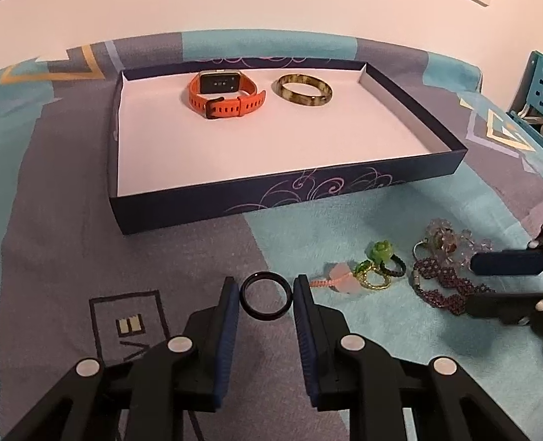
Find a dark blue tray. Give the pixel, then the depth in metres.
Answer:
[182,207], 0.172 metres

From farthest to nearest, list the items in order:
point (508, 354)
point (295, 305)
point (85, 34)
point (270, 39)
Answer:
point (270, 39)
point (85, 34)
point (508, 354)
point (295, 305)

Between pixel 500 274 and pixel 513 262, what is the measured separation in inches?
0.50

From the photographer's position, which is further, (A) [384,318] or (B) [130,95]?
(B) [130,95]

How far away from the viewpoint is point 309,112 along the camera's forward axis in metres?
0.29

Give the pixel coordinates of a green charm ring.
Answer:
(382, 257)

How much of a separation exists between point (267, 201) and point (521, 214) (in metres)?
0.27

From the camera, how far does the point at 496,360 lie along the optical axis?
0.14 meters

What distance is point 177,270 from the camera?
6.45 inches

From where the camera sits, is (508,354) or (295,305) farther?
(508,354)

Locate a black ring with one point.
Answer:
(266, 300)

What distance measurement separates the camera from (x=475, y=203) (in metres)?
0.24

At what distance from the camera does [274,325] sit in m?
0.15

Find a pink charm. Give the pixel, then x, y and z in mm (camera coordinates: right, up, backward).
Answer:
(344, 281), at (41, -34, -166)

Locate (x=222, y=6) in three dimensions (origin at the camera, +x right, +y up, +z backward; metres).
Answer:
(-0.059, 0.264, -0.309)

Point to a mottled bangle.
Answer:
(303,91)

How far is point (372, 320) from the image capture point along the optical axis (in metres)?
0.16

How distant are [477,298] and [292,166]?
161 millimetres

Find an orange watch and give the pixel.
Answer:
(223, 95)

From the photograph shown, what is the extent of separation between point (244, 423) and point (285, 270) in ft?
0.29

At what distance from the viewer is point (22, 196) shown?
17.5cm

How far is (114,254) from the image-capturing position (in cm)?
16.2

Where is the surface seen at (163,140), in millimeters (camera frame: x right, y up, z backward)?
(-87, 64, -231)
